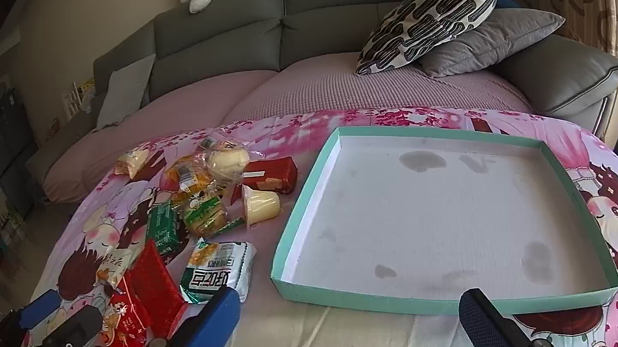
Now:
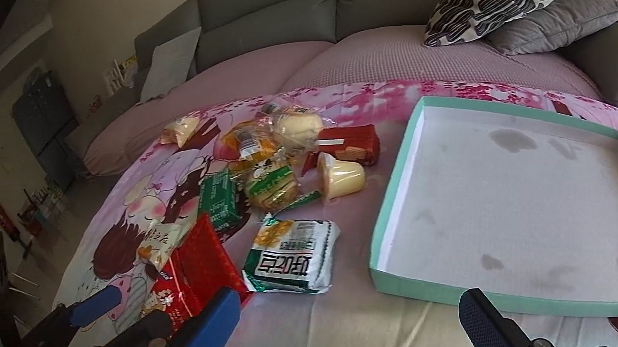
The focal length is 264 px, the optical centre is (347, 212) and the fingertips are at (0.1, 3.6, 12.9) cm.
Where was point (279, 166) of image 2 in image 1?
[210, 197]
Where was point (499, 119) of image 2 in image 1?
[411, 142]
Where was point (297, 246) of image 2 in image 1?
[220, 263]
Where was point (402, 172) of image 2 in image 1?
[310, 198]
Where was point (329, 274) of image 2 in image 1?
[247, 286]
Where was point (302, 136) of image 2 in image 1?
[229, 170]
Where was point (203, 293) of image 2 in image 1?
[150, 306]
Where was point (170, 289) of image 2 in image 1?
[124, 302]
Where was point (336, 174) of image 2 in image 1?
[255, 203]
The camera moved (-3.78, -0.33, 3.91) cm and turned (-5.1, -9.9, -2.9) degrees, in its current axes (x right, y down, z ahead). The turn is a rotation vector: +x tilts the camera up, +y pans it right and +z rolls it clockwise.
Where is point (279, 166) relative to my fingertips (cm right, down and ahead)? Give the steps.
Match in image 1: (210, 197)
Lens distortion: too large to triangulate
Depth by eye ≈ 24.4 cm
Right of the camera ≈ -6.5 cm
Down from the camera ≈ -4.4 cm
Offset = (right, down, depth) - fingertips = (-6.5, -4.4, 24.4) - (0.1, 3.6, 12.9) = (-6.6, -8.0, 11.5) cm
If I closed now, would that point be between the fingertips? no
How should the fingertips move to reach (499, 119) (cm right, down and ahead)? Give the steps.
Match in image 1: (411, 142)
Lens distortion: too large to triangulate
Depth by eye ≈ 25.8 cm
Right of the camera ≈ 17.8 cm
Down from the camera ≈ -10.8 cm
Offset = (right, down, depth) - fingertips = (17.8, -10.8, 25.8) - (0.1, 3.6, 12.9) = (17.7, -14.4, 12.9) cm
If I closed now, would that point be between the fingertips? no
